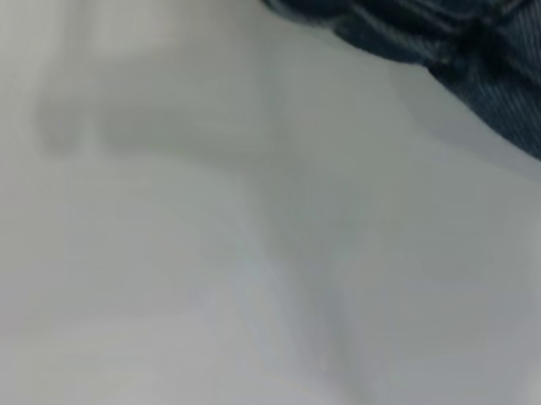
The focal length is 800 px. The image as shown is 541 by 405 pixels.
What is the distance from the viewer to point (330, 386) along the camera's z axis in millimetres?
296

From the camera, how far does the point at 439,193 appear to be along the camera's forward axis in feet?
0.879

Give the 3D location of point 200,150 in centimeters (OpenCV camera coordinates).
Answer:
(-2.3, -1.7, 26.4)

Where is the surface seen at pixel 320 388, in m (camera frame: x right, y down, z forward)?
(0.018, 0.069, 0.297)

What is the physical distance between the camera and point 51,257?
27.6 centimetres

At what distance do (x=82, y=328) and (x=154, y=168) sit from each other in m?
0.065

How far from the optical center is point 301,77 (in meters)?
0.255

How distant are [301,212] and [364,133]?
3.5cm

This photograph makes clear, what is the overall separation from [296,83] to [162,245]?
0.237 feet

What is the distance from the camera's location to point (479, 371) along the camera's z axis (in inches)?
11.59

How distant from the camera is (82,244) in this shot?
27.5 centimetres

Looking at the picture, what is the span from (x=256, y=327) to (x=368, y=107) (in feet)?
0.293

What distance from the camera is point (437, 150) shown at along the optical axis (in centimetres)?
26.2

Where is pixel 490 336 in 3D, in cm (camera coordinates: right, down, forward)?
(8.0, 4.9, 28.8)

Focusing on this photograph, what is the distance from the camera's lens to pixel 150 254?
277 mm

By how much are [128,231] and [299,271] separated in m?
0.060

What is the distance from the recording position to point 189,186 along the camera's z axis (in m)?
0.268

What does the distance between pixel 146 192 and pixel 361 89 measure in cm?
7.9
